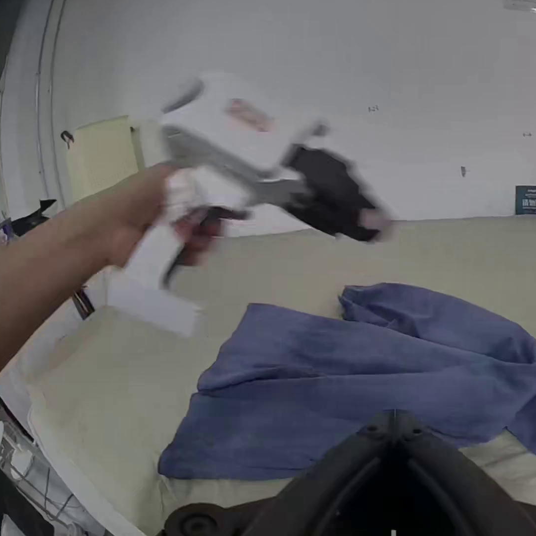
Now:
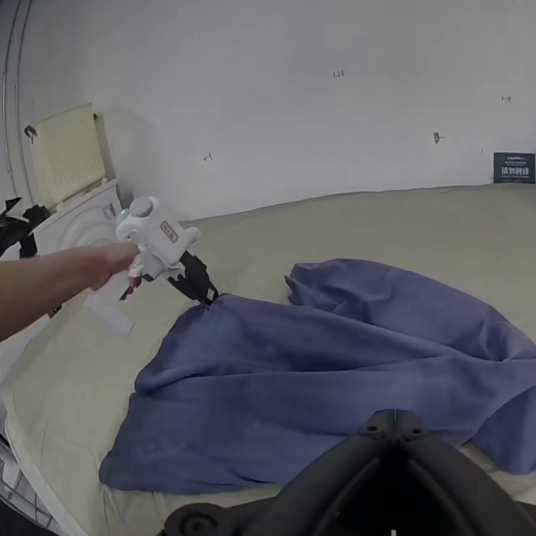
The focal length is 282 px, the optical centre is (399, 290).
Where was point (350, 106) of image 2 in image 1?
[384, 140]
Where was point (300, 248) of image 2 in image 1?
[348, 273]
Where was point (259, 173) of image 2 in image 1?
hidden
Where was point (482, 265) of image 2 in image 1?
[508, 292]
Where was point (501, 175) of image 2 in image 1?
[522, 207]
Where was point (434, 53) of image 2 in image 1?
[462, 92]
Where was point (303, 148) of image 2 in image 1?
hidden
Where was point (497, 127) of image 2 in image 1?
[519, 162]
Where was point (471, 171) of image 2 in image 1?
[495, 203]
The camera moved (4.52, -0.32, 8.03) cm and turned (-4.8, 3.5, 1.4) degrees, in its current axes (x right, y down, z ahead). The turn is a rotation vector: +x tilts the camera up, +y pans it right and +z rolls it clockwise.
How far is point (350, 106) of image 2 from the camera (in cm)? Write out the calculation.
In image 1: (384, 140)
Lens distortion: too large to triangulate
Estimated depth ≈ 88.4 cm
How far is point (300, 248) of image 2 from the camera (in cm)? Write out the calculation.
In image 1: (348, 273)
Lens distortion: small
Corrected for the turn = (348, 273) rotated by (4.8, -3.5, -1.4) degrees = (329, 250)
Shift in x = 329 - 300 = 29 px
Pixels from centre = 329 - 399 = -70 px
Depth = (focal length · move right - pixels from centre · move ahead) / shift = (282 · 4.52 - (-70) · 8.03) / 29 = (1274.64 - (-562.1)) / 29 = 1836.74 / 29 = 63.3 cm
